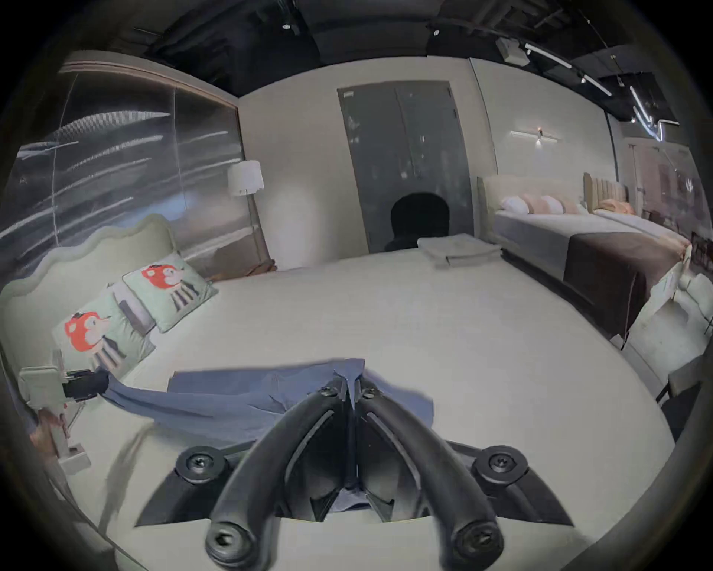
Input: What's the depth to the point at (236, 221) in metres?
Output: 2.12
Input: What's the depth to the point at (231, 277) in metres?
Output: 1.95
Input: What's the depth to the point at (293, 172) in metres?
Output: 2.32
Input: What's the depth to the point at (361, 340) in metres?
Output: 0.47
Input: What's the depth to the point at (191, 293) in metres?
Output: 0.87
